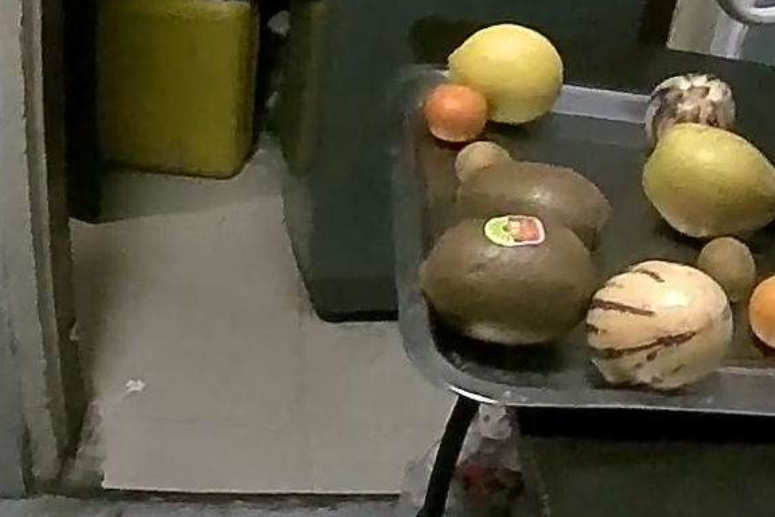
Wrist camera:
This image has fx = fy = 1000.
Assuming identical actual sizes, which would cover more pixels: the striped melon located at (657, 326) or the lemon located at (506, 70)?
The striped melon
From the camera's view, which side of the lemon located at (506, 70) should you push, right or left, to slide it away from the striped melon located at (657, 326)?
Right
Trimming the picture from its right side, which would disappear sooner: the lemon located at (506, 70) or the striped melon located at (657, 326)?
The striped melon
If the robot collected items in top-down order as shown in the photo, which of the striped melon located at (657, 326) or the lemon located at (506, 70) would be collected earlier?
The lemon
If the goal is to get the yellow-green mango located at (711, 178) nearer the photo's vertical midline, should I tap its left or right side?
Right
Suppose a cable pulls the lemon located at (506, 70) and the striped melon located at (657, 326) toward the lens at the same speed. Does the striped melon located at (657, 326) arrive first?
Yes
